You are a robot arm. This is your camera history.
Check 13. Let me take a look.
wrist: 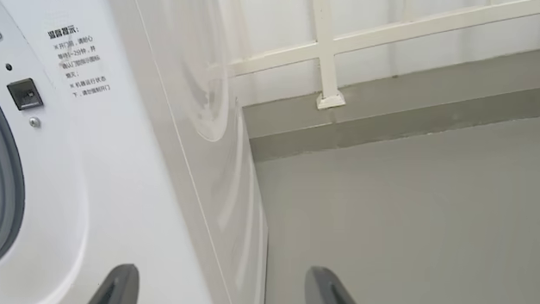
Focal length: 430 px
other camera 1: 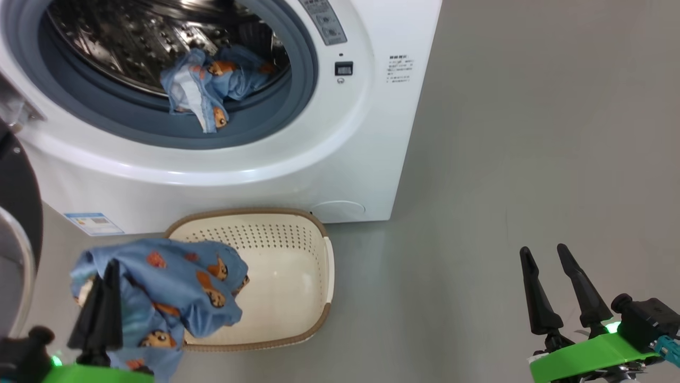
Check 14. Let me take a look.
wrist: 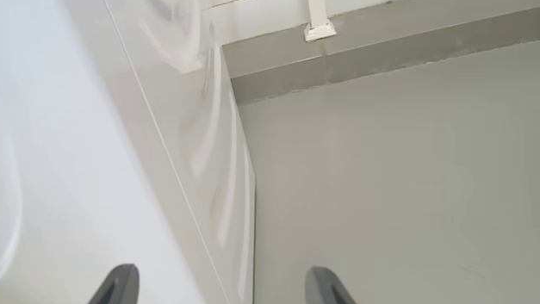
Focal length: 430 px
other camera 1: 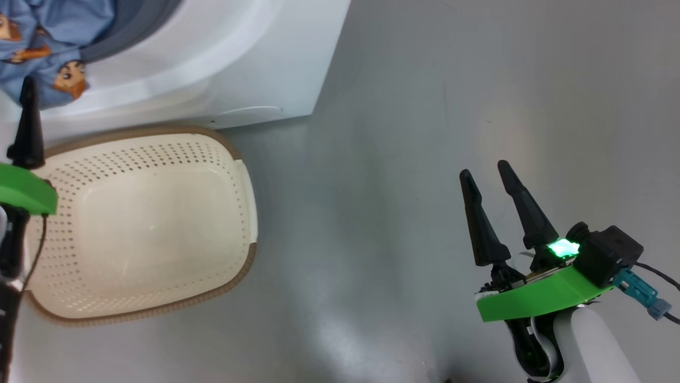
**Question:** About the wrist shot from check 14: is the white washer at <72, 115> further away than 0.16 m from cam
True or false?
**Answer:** true

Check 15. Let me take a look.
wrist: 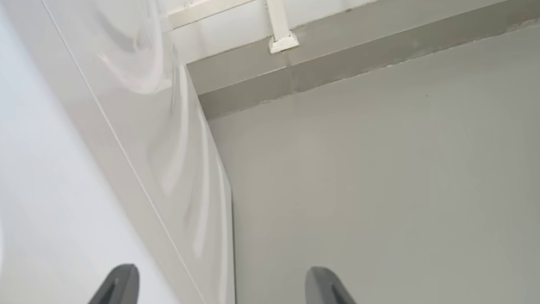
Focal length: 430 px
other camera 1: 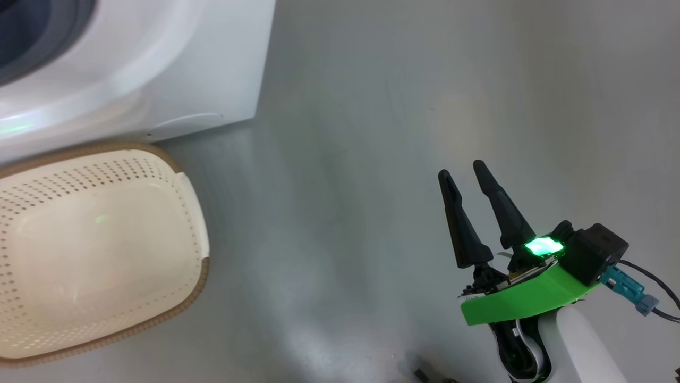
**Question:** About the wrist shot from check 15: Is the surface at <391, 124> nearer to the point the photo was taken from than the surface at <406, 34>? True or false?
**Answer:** true

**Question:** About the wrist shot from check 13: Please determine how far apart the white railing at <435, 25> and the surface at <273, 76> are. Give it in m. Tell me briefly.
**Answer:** It comes to 0.371 m.

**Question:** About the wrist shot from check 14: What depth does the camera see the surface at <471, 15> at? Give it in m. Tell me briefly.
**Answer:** The camera is 0.933 m from the surface at <471, 15>.

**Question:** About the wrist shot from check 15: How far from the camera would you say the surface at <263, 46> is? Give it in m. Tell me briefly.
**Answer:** Maybe 1.034 m.

